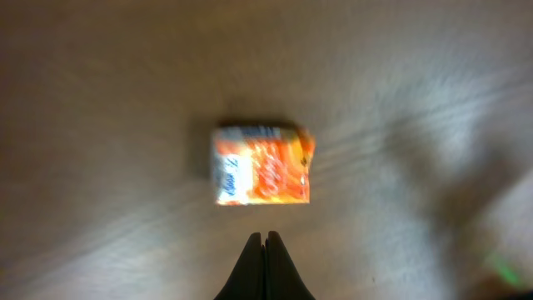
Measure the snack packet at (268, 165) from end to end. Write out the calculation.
Actual size ≈ 6.9 cm
Endpoints: (212, 165), (309, 165)
Size in pixels = 309 - 212 = 97 px
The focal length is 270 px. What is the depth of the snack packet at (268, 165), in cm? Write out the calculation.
Depth = focal length * actual size / size in pixels = 270 * 6.9 / 97 = 19.2 cm
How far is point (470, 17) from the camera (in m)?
0.197
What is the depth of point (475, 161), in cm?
25.6
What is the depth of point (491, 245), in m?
0.314
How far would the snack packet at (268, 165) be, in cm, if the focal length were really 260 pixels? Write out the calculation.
Depth = focal length * actual size / size in pixels = 260 * 6.9 / 97 = 18.5 cm
